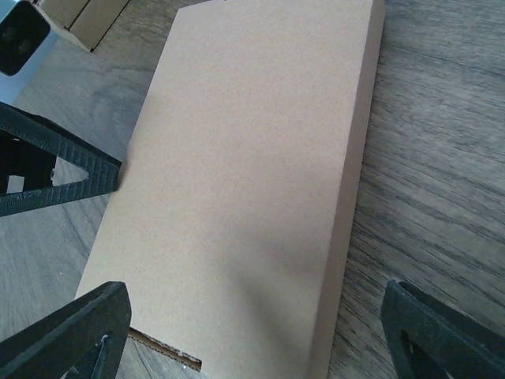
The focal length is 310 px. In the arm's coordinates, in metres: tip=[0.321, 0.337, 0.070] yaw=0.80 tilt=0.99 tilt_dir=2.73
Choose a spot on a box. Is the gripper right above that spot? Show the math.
Box: at (225, 230)
Where the gripper would land: (284, 306)
Offset right in the picture ~ -0.026 m
Offset up in the picture ~ 0.033 m
Picture right, in the arm's axes = (cos(yaw), sin(yaw)) = (cos(0.80), sin(0.80)) = (0.697, 0.717)
Picture up, in the arm's axes = (-sin(yaw), cos(yaw)) = (-0.717, 0.697)
Move = offset right * picture right + offset up * picture up = -0.026 * (0.697, 0.717) + 0.033 * (-0.717, 0.697) = (-0.042, 0.004) m
New position = tip + move = (0.321, 0.337) + (-0.042, 0.004) = (0.279, 0.341) m
Length of the move = sqrt((-0.042)**2 + 0.004**2) = 0.042 m
Lined up (within 0.02 m)? 0.042 >= 0.02, so no
